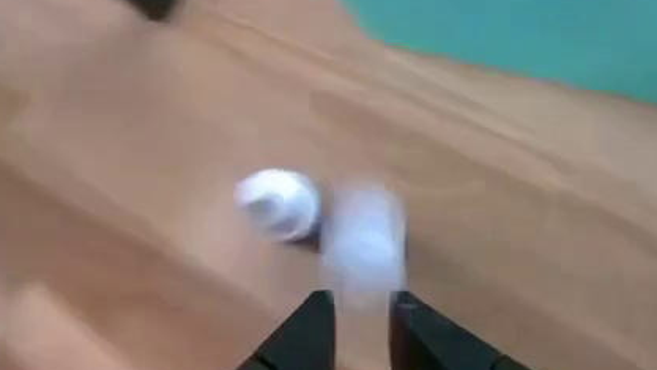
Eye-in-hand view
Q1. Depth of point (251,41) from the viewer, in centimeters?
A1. Depth: 18.3 centimeters.

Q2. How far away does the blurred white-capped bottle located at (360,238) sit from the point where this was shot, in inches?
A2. Depth: 5.4 inches.

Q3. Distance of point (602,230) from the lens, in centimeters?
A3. Estimated at 13.9 centimeters.

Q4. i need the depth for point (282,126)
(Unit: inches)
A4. 6.8 inches, roughly.

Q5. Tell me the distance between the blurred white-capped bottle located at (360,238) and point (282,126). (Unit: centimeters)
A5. They're about 5.4 centimeters apart.

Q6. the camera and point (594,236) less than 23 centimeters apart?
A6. yep

